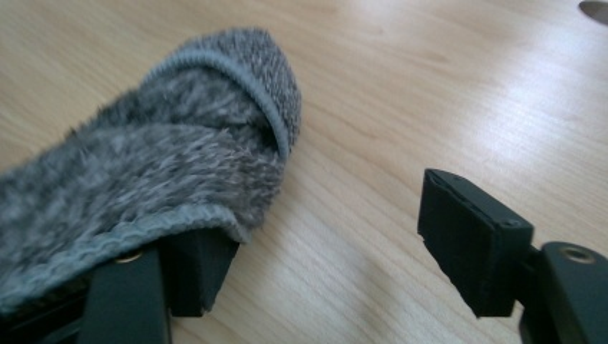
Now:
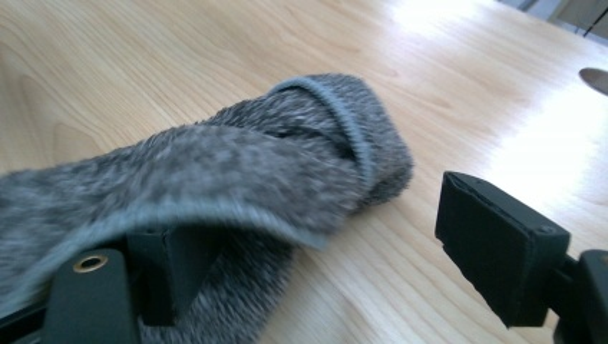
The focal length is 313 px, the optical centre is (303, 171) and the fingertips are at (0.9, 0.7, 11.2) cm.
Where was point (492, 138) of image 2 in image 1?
[498, 89]
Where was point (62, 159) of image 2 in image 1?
out of view
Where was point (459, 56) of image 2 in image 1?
[448, 4]
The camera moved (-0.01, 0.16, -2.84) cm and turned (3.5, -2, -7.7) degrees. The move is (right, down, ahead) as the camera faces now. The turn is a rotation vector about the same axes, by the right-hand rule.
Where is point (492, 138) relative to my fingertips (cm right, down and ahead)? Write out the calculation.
In image 1: (498, 89)
Lens distortion: small
Without the rotation = (498, 89) rotated by (-3.5, 2, 7.7) degrees = (519, 135)
Parallax in x = 519 − 492 = 27 px
Pixels from centre = 519 − 303 = 216 px
Depth = (focal length × move right − pixels from centre × move ahead) / parallax = (313 × (-0.01) − 216 × (-2.84)) / 27 = (-3.13 − (-613.44)) / 27 = 610.31 / 27 = 22.6 cm
Right of the camera ≈ 13.8 cm
Down from the camera ≈ -2.4 cm
Offset = (right, down, depth) − fingertips = (13.8, -2.4, 22.6) − (0.9, 0.7, 11.2) = (12.9, -3.1, 11.4) cm
If I closed now, would that point be between the fingertips? no
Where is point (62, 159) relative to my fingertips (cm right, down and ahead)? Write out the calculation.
In image 1: out of view, so can't triangulate
Estimated depth ≈ 17.3 cm
Right of the camera ≈ -13.5 cm
Down from the camera ≈ -0.7 cm
Offset = (right, down, depth) − fingertips = (-13.5, -0.7, 17.3) − (0.9, 0.7, 11.2) = (-14.4, -1.4, 6.1) cm
If I closed now, would that point be between the fingertips? no
